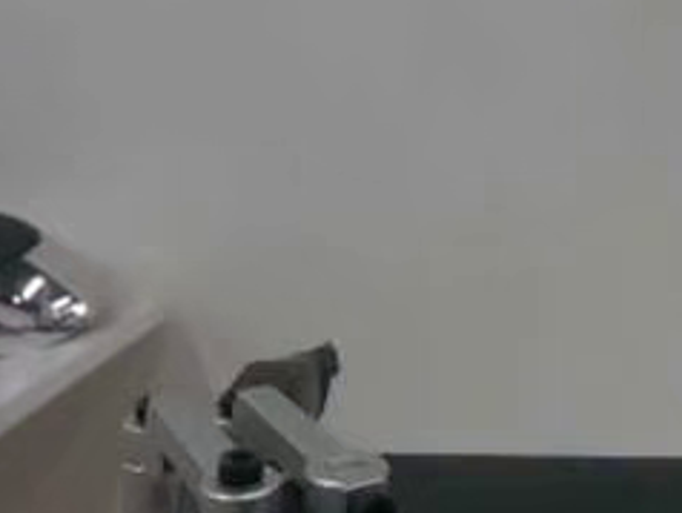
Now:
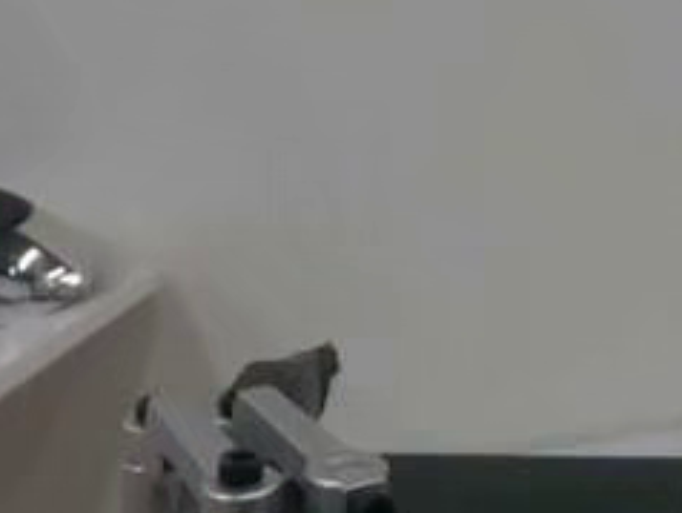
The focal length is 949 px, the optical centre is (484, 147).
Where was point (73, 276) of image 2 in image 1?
[78, 306]
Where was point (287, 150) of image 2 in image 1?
[300, 183]
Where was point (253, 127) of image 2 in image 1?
[266, 158]
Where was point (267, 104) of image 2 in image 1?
[282, 136]
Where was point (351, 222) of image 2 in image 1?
[362, 257]
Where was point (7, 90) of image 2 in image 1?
[18, 114]
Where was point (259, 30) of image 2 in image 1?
[275, 60]
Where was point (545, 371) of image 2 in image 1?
[557, 415]
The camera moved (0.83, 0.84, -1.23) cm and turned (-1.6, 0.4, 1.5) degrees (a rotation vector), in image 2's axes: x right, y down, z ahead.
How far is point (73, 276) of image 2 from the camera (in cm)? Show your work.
In image 1: (78, 306)
Lens distortion: small
With the camera's turn undone = (78, 306) rotated by (1.6, -0.4, -1.5) degrees = (76, 290)
Disparity in y = 290 - 276 = 14 px
Pixels from centre = 290 - 147 = 143 px
Depth = (focal length * move down - pixels from centre * move ahead) / disparity = (949 * 0.84 - 143 * (-1.23)) / 14 = (797.16 - (-175.89)) / 14 = 973.05 / 14 = 69.5 cm
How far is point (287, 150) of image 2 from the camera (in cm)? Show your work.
In image 1: (300, 183)
Lens distortion: small
With the camera's turn undone = (300, 183) rotated by (1.6, -0.4, -1.5) degrees = (294, 161)
Disparity in y = 161 - 150 = 11 px
Pixels from centre = 161 - 147 = 14 px
Depth = (focal length * move down - pixels from centre * move ahead) / disparity = (949 * 0.84 - 14 * (-1.23)) / 11 = (797.16 - (-17.22)) / 11 = 814.38 / 11 = 74.0 cm
